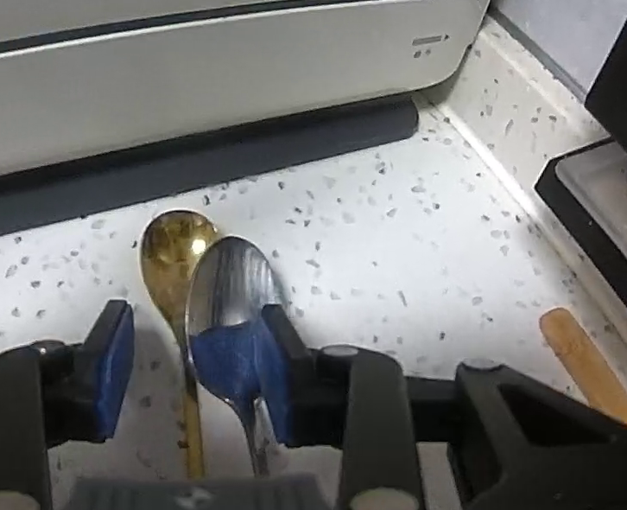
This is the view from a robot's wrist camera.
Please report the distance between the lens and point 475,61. ~9.1in
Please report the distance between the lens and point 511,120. ~8.9in
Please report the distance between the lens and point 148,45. ~6.1in
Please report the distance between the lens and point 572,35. ~8.1in
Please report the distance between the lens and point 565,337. ~7.6in
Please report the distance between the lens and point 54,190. ~7.3in
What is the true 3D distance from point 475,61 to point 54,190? ~6.1in
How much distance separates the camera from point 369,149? ~9.1in
